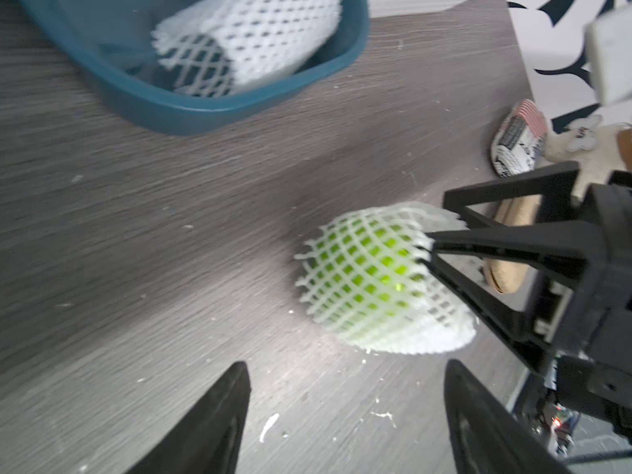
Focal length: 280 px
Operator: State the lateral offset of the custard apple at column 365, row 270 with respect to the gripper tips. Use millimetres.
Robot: Right by 14 millimetres
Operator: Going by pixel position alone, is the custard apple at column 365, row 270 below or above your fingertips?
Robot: Above
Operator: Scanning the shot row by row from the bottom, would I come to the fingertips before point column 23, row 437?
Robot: No
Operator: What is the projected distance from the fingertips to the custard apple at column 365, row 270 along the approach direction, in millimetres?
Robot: 64 millimetres
